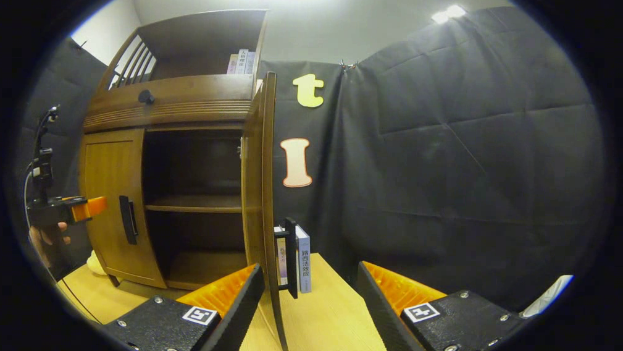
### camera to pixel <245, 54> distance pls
Relative to the camera, pixel <245, 54> sits at a depth of 0.653 meters.

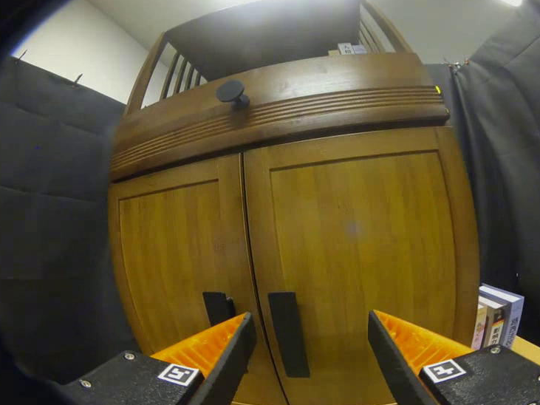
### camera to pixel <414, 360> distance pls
Relative to the camera, pixel <414, 360> sits at a depth of 0.068 meters.

